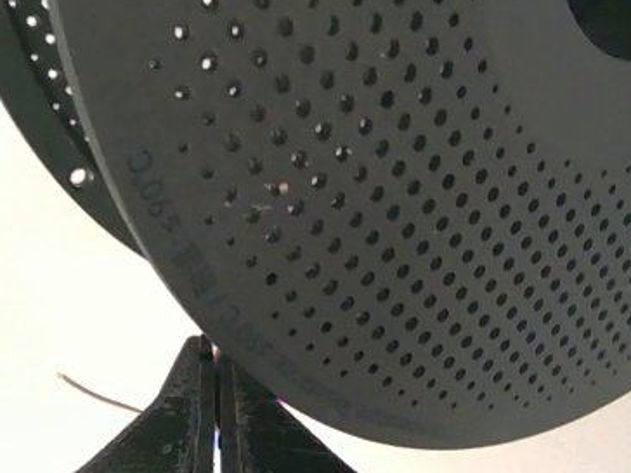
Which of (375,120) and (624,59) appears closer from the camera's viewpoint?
(375,120)

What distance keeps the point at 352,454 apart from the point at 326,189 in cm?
21.1

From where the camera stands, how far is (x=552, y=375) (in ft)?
0.464

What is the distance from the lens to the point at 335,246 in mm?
107

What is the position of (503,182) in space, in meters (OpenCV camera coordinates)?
(0.028, -0.008, 0.117)

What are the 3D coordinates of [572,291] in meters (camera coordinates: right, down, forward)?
(0.044, 0.010, 0.134)

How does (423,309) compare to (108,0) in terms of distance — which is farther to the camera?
(423,309)

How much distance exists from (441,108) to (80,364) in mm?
255

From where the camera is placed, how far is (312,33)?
3.61 inches

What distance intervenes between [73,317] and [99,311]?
14mm

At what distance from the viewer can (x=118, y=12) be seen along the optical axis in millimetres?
79

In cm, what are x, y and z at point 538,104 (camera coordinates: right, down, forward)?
(3.2, -1.9, 11.5)

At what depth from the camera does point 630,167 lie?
0.131 m

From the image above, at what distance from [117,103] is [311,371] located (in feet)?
0.164

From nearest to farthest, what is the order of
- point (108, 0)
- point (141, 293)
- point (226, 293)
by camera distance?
point (108, 0), point (226, 293), point (141, 293)

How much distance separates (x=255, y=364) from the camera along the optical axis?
105 mm

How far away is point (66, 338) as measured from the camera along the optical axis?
0.318 m

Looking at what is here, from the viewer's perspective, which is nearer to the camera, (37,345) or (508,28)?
(508,28)

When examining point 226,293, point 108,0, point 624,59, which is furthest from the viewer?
point 624,59

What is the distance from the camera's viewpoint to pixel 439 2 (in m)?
0.099

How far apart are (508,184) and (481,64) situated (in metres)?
0.020

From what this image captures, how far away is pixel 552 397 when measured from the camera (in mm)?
145

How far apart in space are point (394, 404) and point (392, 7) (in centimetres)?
6.2
